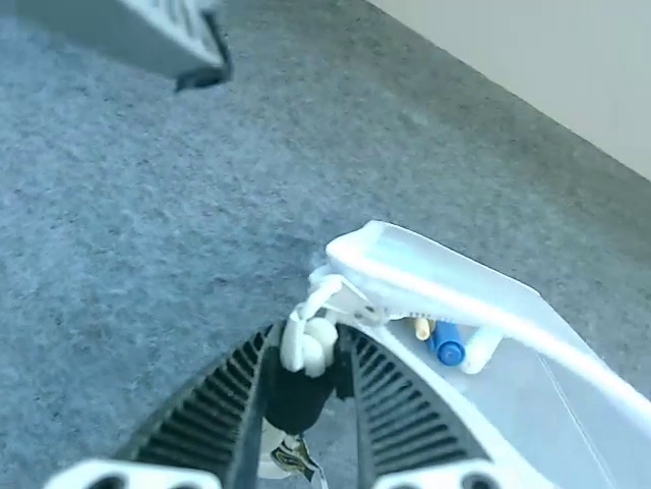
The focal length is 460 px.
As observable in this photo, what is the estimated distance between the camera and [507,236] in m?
0.354

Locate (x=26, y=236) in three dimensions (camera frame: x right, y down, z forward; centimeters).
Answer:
(-17.8, -0.5, 26.5)

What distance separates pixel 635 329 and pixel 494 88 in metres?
0.259

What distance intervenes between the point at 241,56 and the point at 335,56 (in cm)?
8.7

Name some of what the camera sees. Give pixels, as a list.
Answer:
- white pull cord [308, 337]

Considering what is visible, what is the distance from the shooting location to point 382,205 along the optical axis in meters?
0.342

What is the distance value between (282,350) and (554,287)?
0.278 meters

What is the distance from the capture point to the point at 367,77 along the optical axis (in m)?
0.420

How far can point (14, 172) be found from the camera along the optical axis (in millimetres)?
285

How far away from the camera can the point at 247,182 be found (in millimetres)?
323

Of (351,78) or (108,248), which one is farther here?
(351,78)

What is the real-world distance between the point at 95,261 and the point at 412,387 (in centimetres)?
23.1

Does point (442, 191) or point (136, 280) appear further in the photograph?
point (442, 191)

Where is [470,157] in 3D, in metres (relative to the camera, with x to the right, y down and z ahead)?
(0.115, -0.075, 0.394)

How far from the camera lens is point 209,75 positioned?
166 mm

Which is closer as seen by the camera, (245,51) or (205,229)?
(205,229)

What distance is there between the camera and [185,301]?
10.46 inches

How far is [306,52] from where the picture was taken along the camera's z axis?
0.419m
